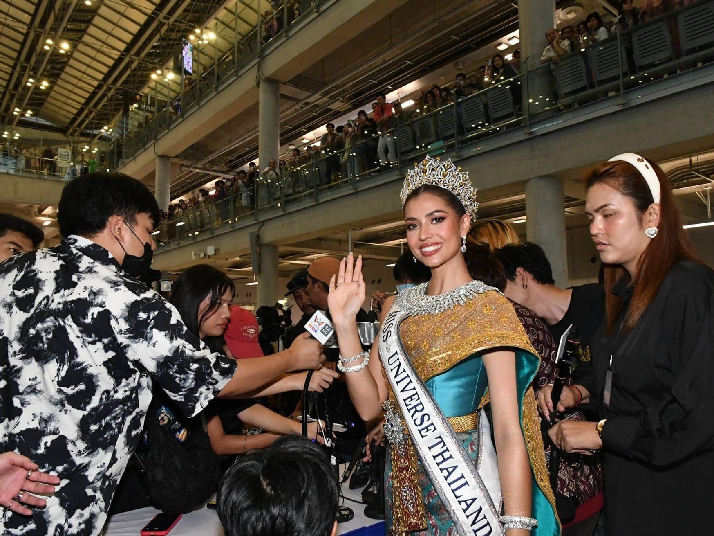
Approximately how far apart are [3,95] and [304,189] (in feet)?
59.9

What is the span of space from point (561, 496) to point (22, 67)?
893 inches

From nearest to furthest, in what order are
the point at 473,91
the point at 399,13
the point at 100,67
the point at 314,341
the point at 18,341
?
1. the point at 18,341
2. the point at 314,341
3. the point at 473,91
4. the point at 399,13
5. the point at 100,67

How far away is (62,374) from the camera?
137 cm

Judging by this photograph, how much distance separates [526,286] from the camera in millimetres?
2511

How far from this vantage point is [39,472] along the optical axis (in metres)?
1.30

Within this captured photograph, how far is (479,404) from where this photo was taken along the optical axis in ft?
4.97

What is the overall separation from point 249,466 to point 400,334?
79 centimetres

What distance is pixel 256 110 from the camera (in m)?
15.1

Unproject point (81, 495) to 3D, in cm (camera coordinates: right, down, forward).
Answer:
(-75, 62, 137)

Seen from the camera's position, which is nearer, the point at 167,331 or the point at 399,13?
the point at 167,331

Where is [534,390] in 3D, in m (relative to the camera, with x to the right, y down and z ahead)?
(0.71, 0.49, 2.01)

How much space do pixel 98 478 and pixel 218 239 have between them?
1285 centimetres

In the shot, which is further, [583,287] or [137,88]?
[137,88]

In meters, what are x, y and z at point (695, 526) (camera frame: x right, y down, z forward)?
(0.89, 0.68, 1.33)

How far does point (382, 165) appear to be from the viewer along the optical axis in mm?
8953

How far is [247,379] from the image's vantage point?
1625 mm

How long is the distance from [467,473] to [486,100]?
6.64m

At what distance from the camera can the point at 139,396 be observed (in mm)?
1496

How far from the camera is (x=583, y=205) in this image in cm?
1065

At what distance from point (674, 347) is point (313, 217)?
379 inches

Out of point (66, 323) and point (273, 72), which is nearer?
point (66, 323)

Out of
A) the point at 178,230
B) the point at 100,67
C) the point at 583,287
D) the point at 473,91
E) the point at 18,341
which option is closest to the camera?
the point at 18,341
